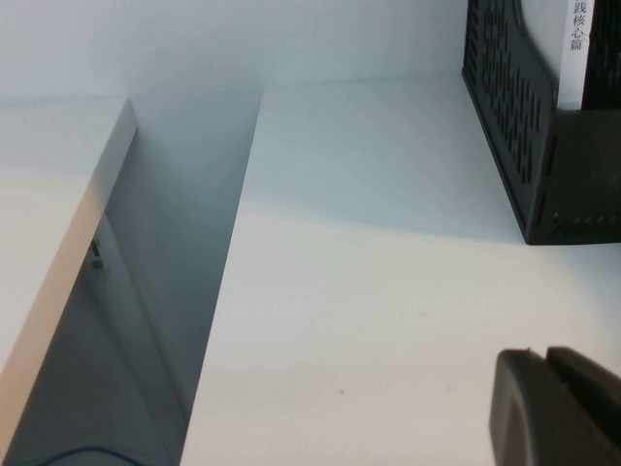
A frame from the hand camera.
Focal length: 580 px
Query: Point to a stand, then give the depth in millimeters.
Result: 524,127, 390 mm
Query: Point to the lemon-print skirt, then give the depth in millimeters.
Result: no lemon-print skirt in this image
